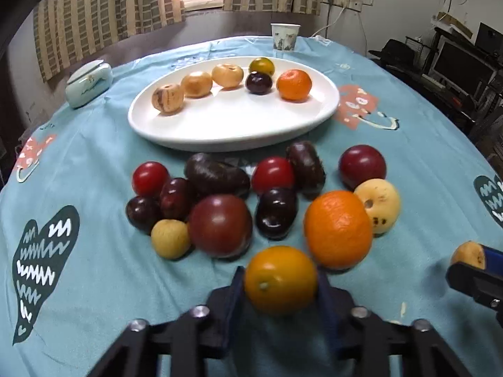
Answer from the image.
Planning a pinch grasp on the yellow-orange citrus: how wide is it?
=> Something like 3.6cm.
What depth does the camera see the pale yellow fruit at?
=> Its depth is about 13.0cm.
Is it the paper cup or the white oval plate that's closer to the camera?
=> Looks like the white oval plate.
